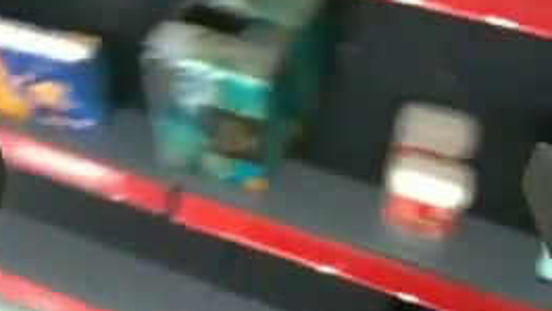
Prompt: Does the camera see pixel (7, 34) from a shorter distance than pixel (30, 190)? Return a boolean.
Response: true

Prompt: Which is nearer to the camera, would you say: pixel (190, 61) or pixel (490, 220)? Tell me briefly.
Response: Pixel (190, 61), by the look of it.

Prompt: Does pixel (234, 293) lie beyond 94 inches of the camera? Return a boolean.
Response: false

